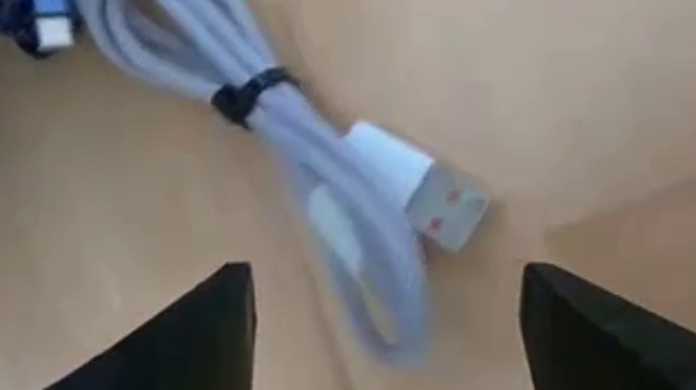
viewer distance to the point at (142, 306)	167 mm
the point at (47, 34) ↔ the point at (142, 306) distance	65 mm
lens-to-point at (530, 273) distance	105 mm
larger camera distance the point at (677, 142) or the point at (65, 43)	The point at (65, 43)
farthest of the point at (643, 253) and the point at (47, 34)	The point at (47, 34)
